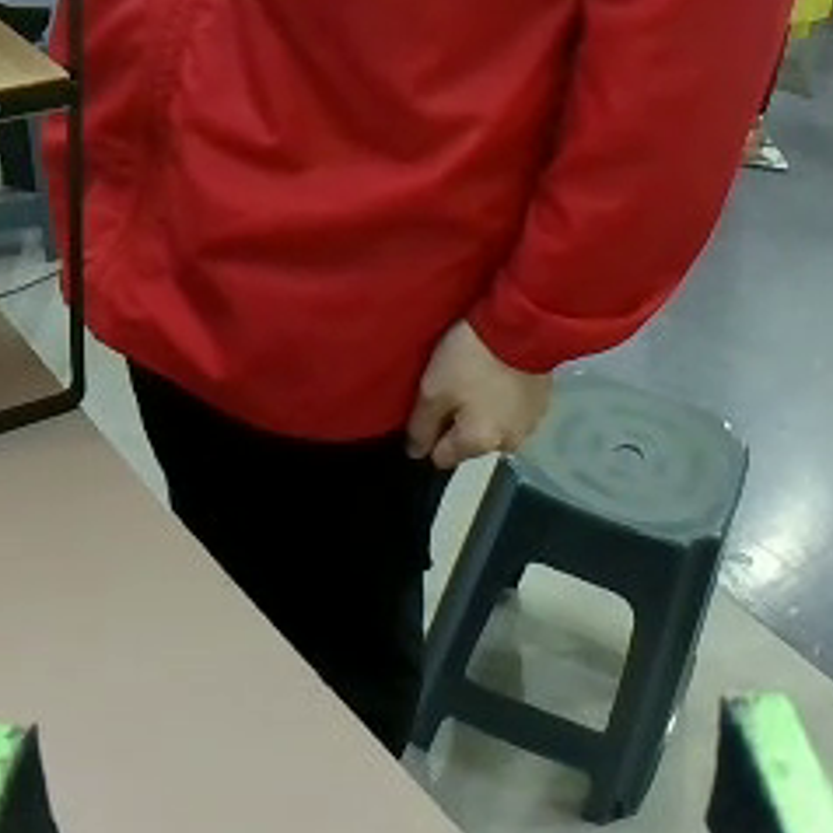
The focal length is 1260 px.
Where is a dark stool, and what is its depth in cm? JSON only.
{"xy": [621, 495], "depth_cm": 127.6}
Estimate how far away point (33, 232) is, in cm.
240.3
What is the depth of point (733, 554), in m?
1.843
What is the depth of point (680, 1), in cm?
57.8
